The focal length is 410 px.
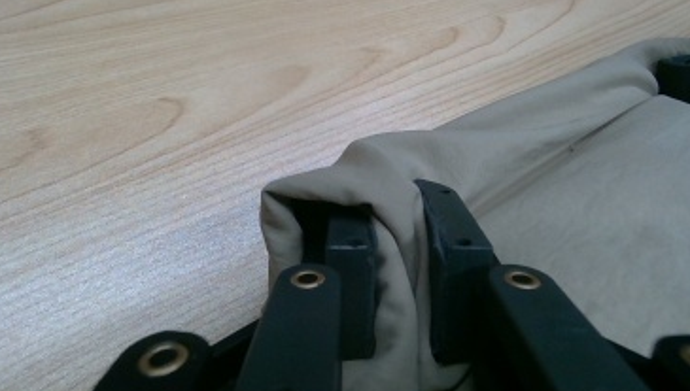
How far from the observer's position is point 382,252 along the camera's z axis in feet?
0.290

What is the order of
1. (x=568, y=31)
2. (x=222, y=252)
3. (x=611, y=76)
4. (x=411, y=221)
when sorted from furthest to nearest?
(x=568, y=31), (x=611, y=76), (x=222, y=252), (x=411, y=221)

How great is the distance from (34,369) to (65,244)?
0.104 feet

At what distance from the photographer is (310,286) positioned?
0.234ft

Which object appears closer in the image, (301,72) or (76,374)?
(76,374)

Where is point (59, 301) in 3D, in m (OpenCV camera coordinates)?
(-0.074, 0.027, 0.107)

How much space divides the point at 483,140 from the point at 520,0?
129 mm

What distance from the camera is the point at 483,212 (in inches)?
5.27

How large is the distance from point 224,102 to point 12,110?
64 mm

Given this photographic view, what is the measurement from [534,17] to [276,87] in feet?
0.506

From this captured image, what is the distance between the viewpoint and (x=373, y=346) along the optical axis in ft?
0.265

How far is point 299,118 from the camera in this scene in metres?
0.152

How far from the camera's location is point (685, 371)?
5.5 centimetres

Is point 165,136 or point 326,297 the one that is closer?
point 326,297

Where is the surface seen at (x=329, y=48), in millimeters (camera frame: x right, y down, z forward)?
(-6, -62, 173)

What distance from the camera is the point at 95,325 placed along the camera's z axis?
0.106 m

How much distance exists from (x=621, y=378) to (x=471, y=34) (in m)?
0.184

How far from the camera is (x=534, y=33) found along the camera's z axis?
0.214 metres

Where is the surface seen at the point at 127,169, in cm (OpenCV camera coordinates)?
(-6.7, -0.8, 12.7)

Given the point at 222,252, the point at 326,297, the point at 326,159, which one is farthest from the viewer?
the point at 326,159

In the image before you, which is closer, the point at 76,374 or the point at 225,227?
the point at 76,374

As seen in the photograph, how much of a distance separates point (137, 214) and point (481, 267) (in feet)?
0.322

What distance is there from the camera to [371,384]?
3.13 inches
